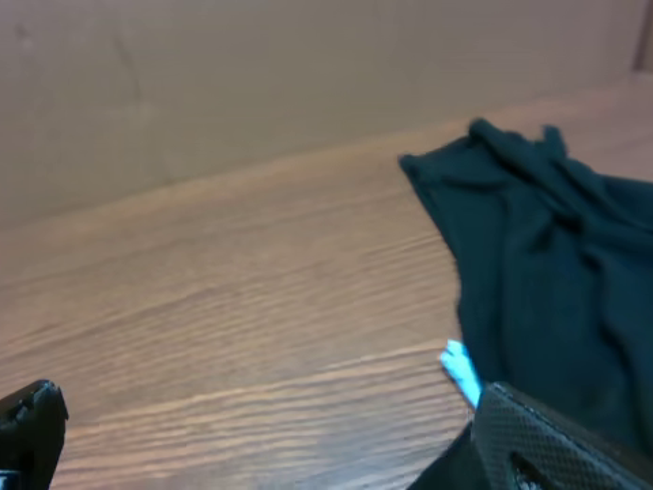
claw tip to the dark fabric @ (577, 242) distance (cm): 37.1
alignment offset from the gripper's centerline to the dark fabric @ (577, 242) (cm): right by 25.3 / down by 7.9
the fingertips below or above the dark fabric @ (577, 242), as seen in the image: below
